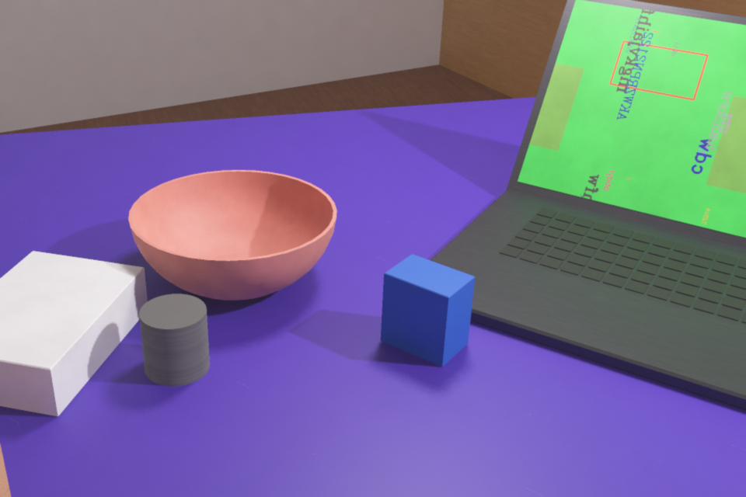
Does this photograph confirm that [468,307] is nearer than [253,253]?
Yes

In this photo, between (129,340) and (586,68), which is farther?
(586,68)

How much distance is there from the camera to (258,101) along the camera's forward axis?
11.898 ft

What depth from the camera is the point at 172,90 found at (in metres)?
3.512

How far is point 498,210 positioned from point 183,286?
0.333m

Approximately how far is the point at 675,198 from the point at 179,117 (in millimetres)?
2801

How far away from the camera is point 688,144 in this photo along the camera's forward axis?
34.14 inches

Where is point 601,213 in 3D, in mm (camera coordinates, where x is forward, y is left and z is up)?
(887, -227, 35)

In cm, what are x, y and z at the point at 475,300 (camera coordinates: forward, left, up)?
(73.0, -8.4, -4.3)

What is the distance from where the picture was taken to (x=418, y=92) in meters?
3.802

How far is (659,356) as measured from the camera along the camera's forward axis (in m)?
0.670

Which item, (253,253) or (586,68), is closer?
(253,253)

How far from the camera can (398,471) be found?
56.7 cm

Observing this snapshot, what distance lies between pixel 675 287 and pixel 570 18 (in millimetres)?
329

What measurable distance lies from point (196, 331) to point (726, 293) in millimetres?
442

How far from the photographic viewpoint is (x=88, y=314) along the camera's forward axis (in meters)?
0.640

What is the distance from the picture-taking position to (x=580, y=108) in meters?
0.915
